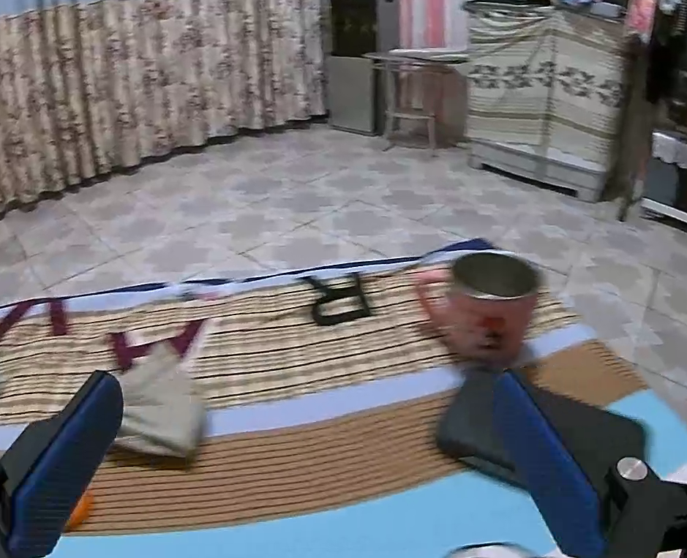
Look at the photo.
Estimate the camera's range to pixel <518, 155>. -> Around 2024 millimetres
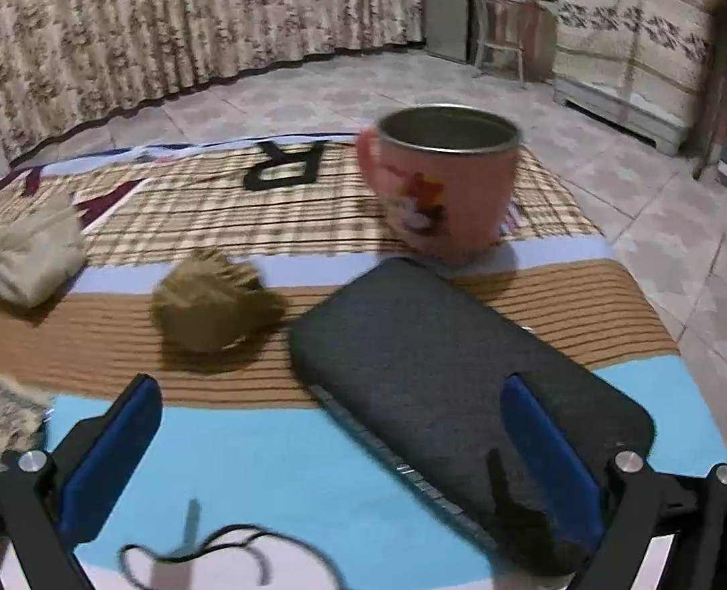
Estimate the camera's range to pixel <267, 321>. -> Around 190 millimetres
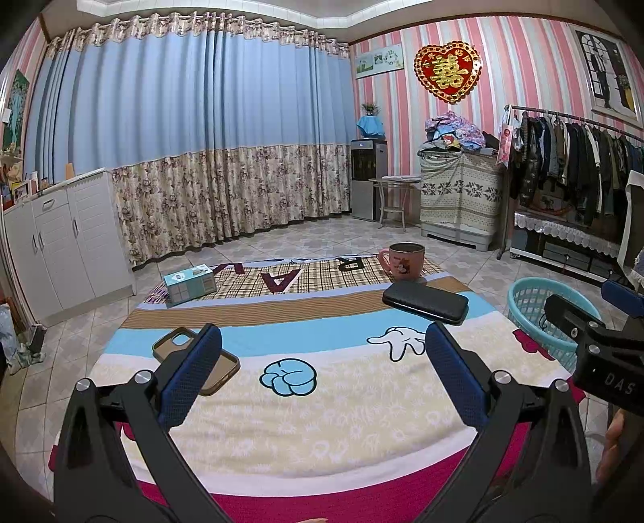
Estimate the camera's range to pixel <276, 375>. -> Around 284 millimetres
